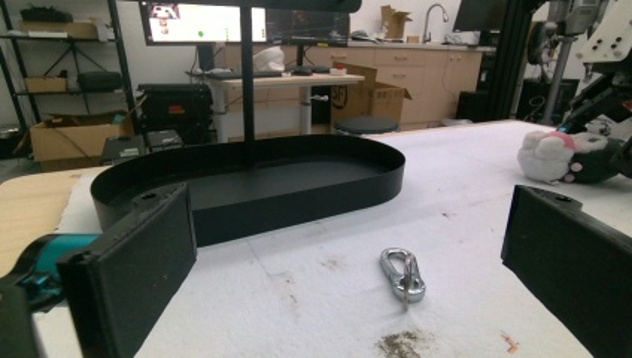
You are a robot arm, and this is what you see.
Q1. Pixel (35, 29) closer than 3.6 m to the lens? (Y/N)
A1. Y

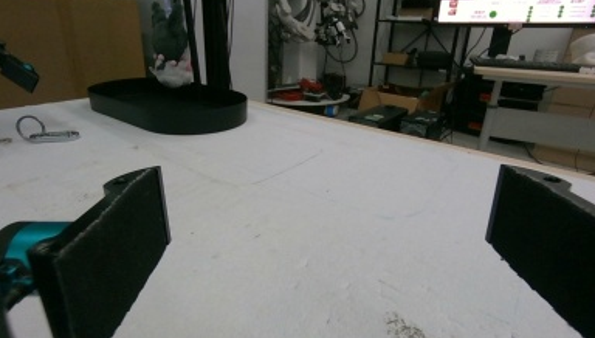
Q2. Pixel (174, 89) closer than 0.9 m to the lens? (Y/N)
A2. Y

